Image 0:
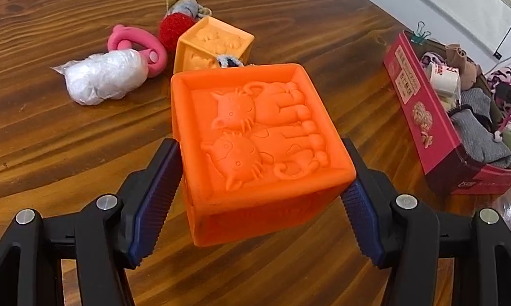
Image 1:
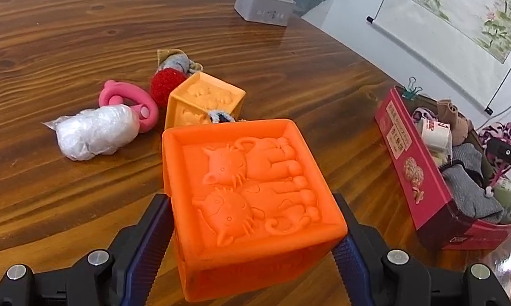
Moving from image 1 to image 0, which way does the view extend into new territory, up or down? Down.
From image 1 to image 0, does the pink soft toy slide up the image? Yes.
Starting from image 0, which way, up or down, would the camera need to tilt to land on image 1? Up.
